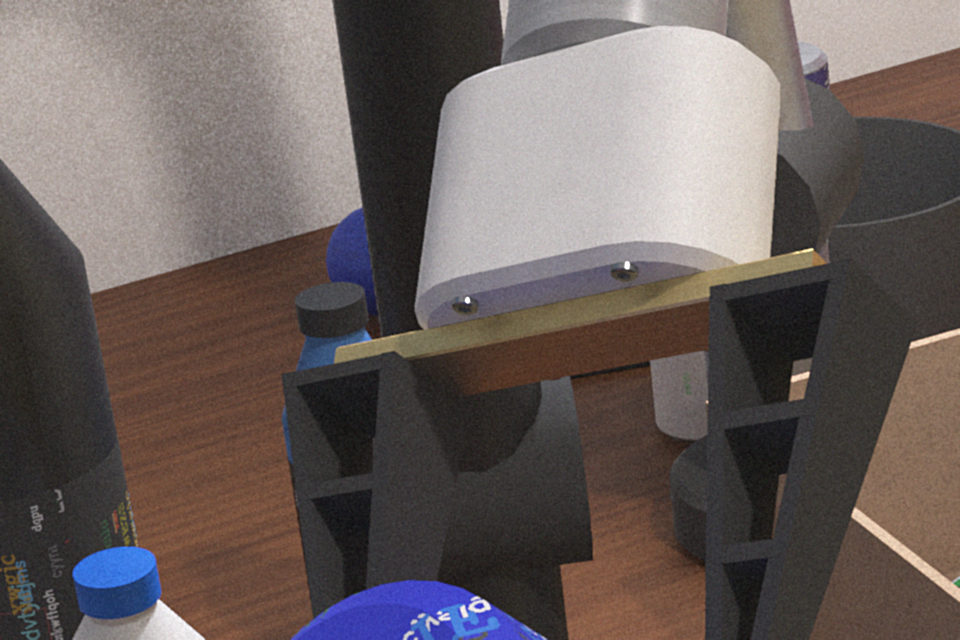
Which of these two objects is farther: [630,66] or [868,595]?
[868,595]

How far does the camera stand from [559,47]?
47.9 centimetres

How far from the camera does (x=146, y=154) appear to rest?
160.0 cm

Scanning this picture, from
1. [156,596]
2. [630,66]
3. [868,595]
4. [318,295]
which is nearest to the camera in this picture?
[630,66]

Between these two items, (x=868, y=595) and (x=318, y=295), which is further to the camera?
(x=318, y=295)

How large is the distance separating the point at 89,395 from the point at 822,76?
0.62 meters

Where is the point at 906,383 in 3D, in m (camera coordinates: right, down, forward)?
(0.187, 0.028, 1.121)

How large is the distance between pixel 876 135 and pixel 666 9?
3.313 feet

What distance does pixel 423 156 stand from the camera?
0.79 metres

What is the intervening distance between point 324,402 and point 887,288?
877mm

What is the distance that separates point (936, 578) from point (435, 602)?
567mm

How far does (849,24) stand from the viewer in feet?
5.95

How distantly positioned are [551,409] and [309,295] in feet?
0.85

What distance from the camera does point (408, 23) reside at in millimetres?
763

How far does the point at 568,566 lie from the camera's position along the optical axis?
1219 mm

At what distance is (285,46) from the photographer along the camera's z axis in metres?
1.62

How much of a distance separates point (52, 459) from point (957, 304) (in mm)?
556

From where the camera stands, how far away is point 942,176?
144.9 cm

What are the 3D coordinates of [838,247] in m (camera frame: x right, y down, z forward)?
(0.185, -0.037, 1.324)

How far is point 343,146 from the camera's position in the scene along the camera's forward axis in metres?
1.66

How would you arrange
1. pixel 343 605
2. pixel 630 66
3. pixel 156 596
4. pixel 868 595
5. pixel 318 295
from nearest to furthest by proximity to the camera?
pixel 343 605, pixel 630 66, pixel 156 596, pixel 868 595, pixel 318 295

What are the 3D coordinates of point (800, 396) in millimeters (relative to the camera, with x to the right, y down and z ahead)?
(138, 33, 1102)

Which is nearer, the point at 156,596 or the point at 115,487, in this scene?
the point at 156,596
